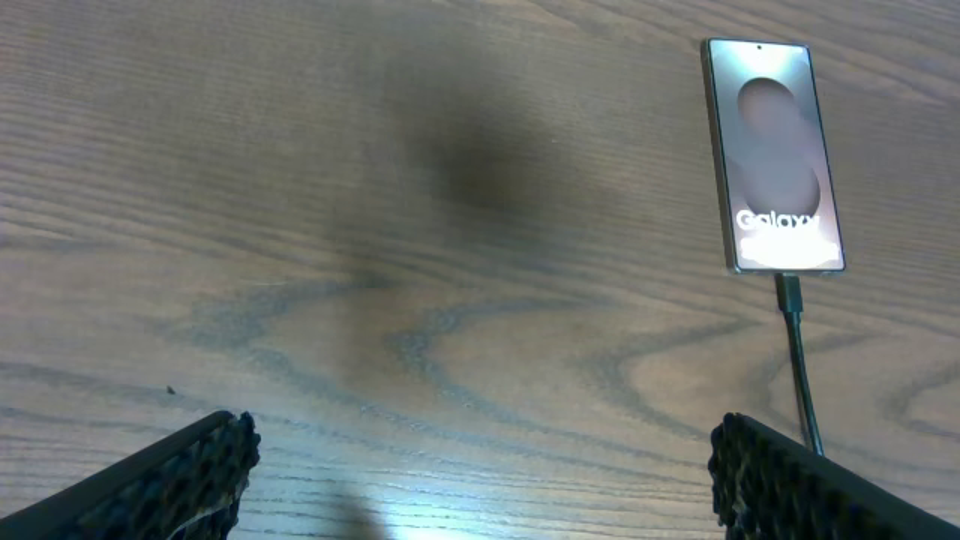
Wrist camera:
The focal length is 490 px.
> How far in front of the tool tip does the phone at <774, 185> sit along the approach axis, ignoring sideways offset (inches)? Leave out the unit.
9.1
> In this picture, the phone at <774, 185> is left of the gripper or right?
right
